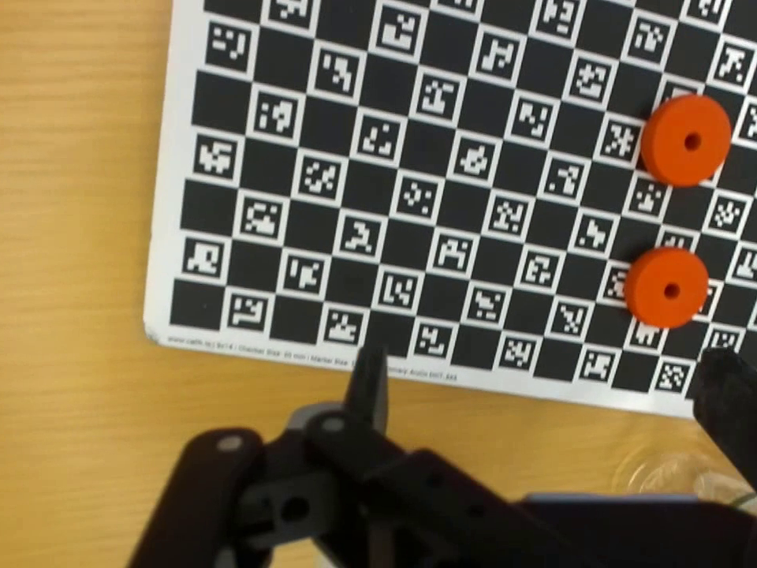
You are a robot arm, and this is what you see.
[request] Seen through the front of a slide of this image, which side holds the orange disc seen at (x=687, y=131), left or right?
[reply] Right
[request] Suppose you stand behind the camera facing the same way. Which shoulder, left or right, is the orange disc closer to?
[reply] Right
